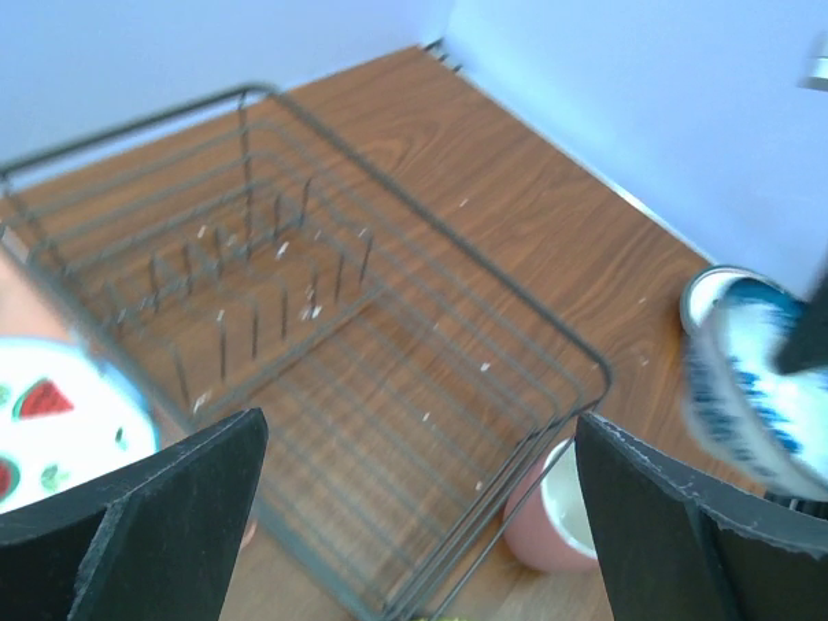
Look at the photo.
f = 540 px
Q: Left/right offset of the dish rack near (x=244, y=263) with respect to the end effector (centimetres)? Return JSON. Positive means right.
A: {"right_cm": -18.1}
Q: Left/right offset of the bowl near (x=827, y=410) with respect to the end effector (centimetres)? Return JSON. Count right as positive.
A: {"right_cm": 20.8}
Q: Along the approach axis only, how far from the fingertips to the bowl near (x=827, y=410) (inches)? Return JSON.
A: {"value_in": 2.9}
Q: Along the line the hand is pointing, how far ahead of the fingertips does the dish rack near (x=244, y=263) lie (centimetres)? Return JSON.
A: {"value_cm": 30.5}
